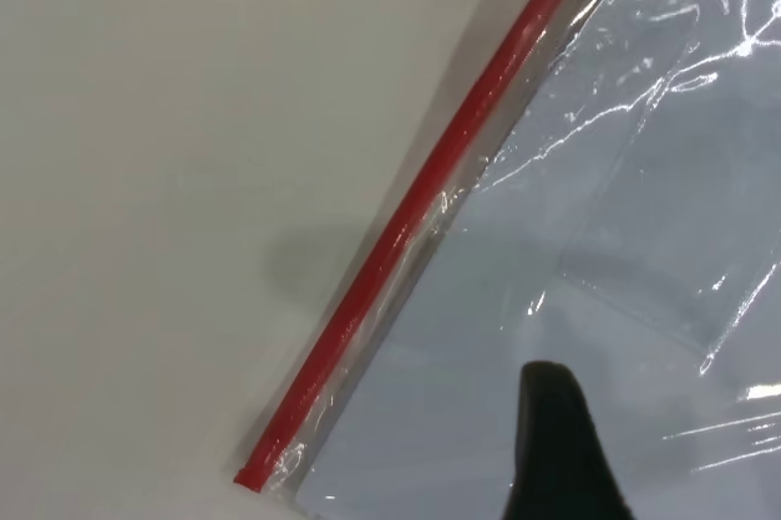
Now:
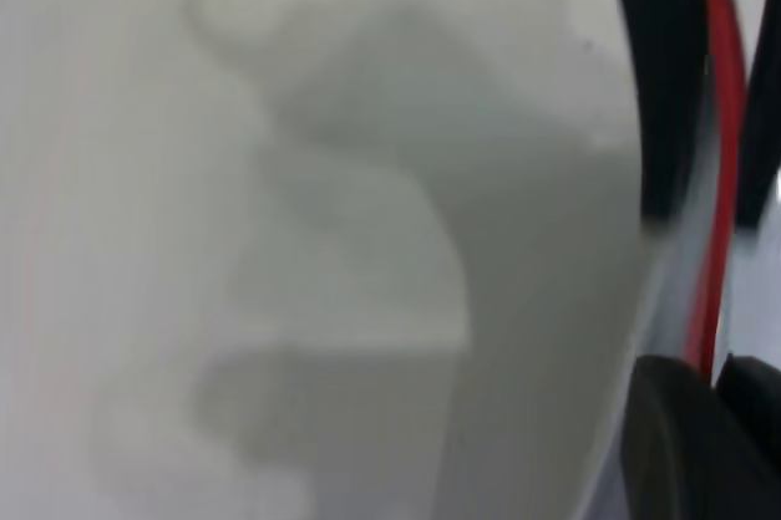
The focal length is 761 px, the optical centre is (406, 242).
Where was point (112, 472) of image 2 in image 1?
[330, 16]
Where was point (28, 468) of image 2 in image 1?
out of view
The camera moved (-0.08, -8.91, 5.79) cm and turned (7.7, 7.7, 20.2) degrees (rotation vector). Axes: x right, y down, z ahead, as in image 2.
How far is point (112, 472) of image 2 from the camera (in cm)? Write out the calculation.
In image 1: (330, 16)
Lens distortion: small
With the camera's turn undone = (330, 16) rotated by (-7.7, -7.7, -20.2) degrees = (174, 175)
Shift in y = 175 - 472 = -297 px
Pixels from centre = 175 - 242 = -67 px
Depth = (focal length * move down - pixels from centre * move ahead) / shift = (761 * (-8.91) - (-67) * 5.79) / (-297) = (-6780.51 - (-387.93)) / (-297) = -6392.58 / (-297) = 21.5 cm
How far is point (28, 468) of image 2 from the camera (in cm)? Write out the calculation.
In image 1: out of view, so can't triangulate
Depth by eye ~ 21.5 cm
